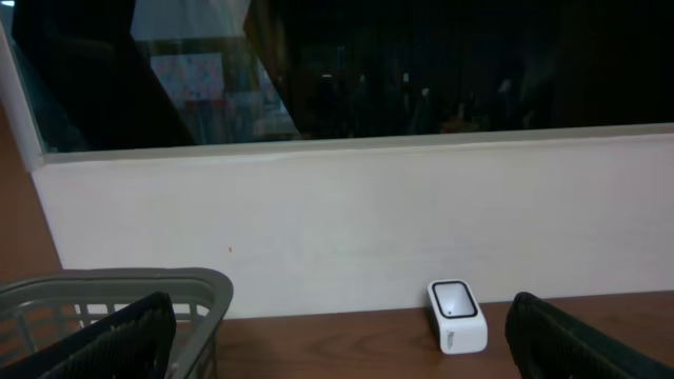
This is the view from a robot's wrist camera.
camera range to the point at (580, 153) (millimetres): 682
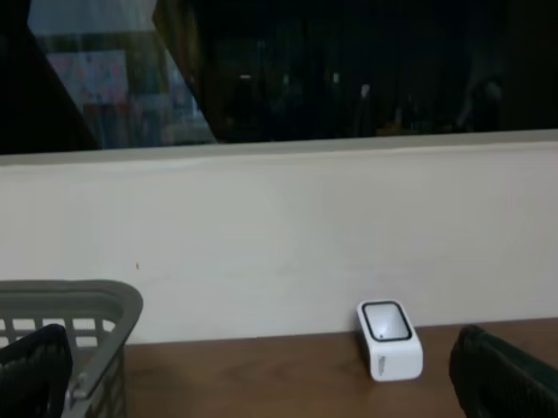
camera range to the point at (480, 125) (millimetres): 745
